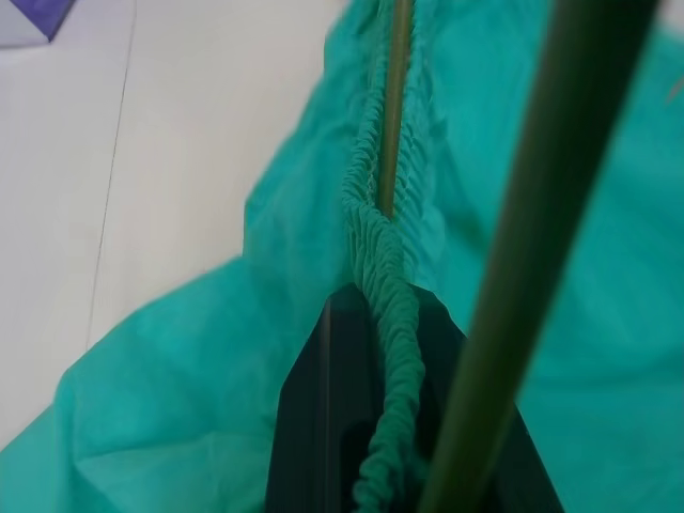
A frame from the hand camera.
Find the difference in distance from the camera, the spot at (45, 124) versus the spot at (18, 265).
(a) 2.1 in
(b) 1.2 in
Answer: a
What is the Euclidean distance between the spot at (45, 124) and the spot at (18, 265)?
(a) 7.6 in
(b) 12.9 in
(c) 2.6 in
(d) 4.4 in
Answer: d
I want to know how far the spot at (90, 149) is from the camera.
(a) 21.7 in
(b) 10.4 in
Answer: b
Is the spot at (141, 126) or the spot at (393, 149) the nearer one?
(a) the spot at (393, 149)
(b) the spot at (141, 126)
Answer: a
How far into the scene is the spot at (133, 377), counting from the camera?
(a) 3.5 in
(b) 6.9 in
Answer: b
